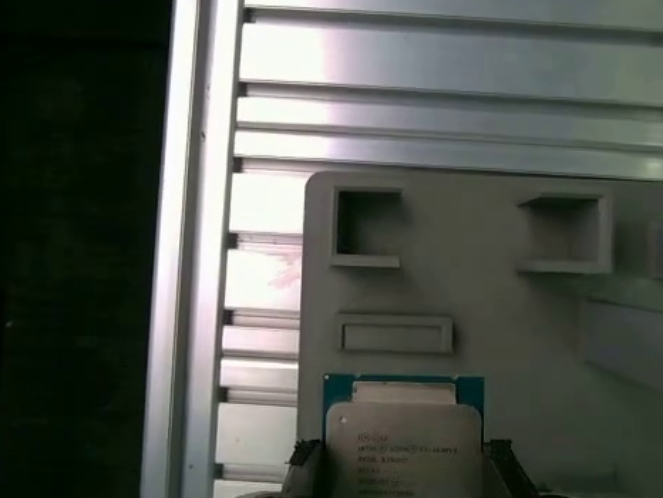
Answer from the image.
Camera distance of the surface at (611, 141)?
11.2 inches
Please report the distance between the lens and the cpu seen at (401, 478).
6.0 inches
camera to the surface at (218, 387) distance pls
11.7 inches
